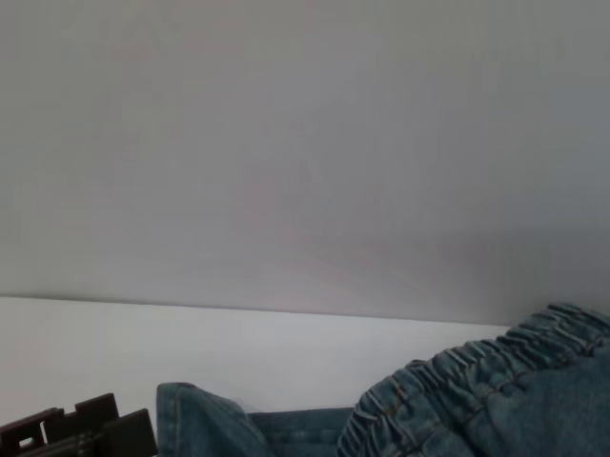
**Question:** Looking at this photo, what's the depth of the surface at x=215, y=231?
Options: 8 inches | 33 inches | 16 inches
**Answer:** 16 inches

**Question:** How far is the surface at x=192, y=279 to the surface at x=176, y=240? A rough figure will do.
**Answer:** 2 inches.

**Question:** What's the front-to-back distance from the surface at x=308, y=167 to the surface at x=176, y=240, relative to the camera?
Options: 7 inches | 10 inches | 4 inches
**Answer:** 4 inches

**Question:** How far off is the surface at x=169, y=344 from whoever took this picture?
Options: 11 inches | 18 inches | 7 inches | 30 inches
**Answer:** 18 inches

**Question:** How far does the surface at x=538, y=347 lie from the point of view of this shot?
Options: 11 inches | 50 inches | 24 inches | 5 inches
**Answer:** 11 inches

